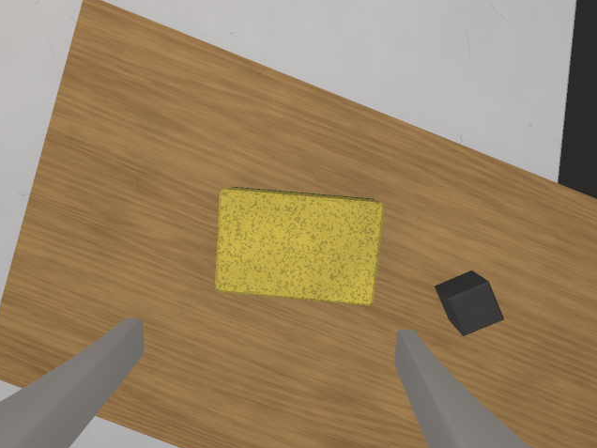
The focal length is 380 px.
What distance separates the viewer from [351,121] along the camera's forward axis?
0.27 metres

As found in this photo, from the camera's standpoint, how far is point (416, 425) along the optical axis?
1.008 feet

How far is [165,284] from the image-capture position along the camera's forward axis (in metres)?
0.30

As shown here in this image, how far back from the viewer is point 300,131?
10.83 inches

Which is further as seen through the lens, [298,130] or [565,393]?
[565,393]

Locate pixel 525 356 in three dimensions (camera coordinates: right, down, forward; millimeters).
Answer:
(177, 103, 295)

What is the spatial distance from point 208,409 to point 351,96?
273mm

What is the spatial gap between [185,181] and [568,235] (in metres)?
0.29

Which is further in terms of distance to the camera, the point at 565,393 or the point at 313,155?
the point at 565,393

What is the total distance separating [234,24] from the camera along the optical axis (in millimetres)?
268

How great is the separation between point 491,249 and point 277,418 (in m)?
0.22

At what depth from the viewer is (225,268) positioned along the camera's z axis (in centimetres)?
25.9

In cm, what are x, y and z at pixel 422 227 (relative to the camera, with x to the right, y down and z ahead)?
(9.3, 0.3, 28.3)

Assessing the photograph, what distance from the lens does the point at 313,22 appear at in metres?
0.27

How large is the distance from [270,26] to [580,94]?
3.807 feet

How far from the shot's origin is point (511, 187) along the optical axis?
0.28 metres

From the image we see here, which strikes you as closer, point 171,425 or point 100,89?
point 100,89
